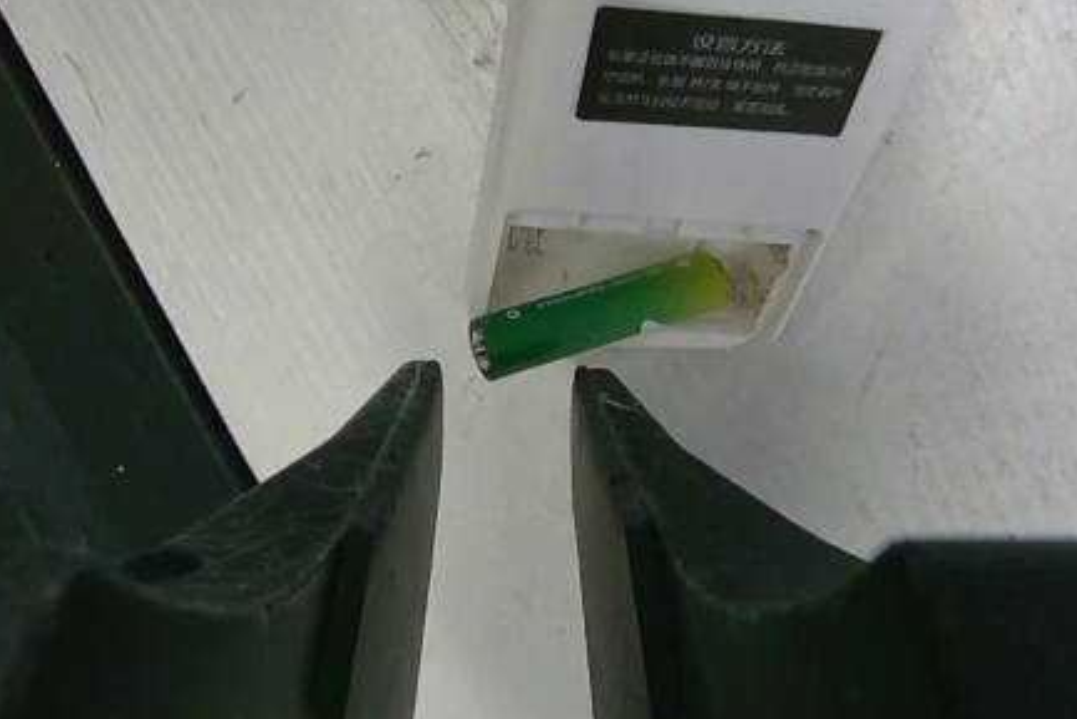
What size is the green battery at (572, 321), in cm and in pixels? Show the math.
Actual size ≈ 4.4 cm
Edge pixels: (473, 352), (727, 274)
Apparent size = sqrt((727 - 473)^2 + (352 - 274)^2) = 266 px
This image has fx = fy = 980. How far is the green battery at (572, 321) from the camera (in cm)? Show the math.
Distance from the camera = focal length * actual size / apparent size = 980 * 4.4 / 266 = 16.2 cm
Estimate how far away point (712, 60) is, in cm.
12.6
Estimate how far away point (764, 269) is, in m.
0.16
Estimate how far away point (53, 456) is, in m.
0.23
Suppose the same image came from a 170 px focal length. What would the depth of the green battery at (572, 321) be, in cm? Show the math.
Distance from the camera = focal length * actual size / apparent size = 170 * 4.4 / 266 = 2.8 cm
